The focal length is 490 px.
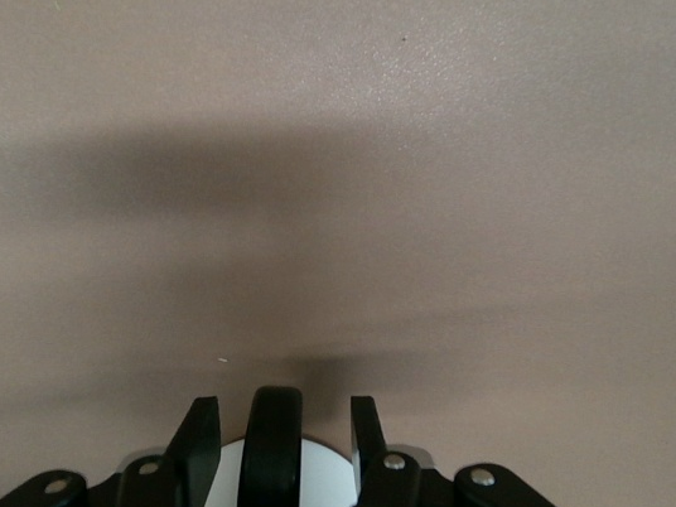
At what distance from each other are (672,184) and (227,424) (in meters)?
0.19

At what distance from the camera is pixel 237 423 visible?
0.20 m

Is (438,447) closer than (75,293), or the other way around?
(75,293)

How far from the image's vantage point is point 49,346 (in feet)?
0.60

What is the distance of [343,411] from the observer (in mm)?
197

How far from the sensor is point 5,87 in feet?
0.52

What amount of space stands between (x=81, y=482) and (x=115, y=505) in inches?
0.40

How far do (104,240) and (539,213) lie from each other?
0.519ft

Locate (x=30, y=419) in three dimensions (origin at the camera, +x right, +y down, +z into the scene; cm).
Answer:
(-12.4, 6.7, 19.2)

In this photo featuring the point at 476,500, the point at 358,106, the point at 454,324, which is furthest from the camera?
the point at 454,324

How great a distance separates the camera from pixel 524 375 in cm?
19.6

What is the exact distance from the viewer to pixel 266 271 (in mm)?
180

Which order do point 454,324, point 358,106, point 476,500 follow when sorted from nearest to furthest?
point 476,500 < point 358,106 < point 454,324

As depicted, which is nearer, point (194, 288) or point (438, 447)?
point (194, 288)

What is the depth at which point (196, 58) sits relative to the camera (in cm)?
15.9

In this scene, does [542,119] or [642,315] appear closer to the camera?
[542,119]

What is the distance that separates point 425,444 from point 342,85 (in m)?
0.14

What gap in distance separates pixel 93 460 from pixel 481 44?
218mm

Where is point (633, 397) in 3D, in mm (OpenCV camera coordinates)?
(119, 58, 201)

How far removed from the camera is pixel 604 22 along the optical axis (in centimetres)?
16.2

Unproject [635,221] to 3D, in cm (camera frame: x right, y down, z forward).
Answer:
(10.8, -1.2, 18.1)

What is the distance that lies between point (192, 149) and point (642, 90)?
15.6cm

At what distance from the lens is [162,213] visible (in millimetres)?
172
